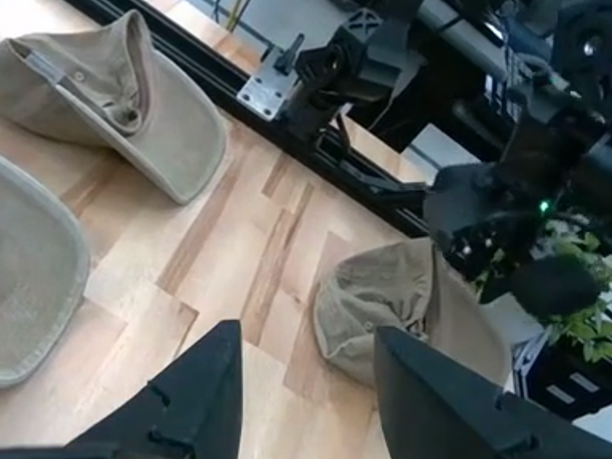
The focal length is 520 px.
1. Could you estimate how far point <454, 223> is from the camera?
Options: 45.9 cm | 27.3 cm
45.9 cm
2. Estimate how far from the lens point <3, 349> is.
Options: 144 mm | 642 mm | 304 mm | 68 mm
304 mm
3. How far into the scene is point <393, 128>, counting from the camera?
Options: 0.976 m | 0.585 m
0.976 m
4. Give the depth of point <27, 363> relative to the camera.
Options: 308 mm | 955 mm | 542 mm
308 mm
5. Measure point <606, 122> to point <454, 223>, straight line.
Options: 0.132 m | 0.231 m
0.132 m
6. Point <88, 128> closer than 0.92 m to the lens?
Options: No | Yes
Yes
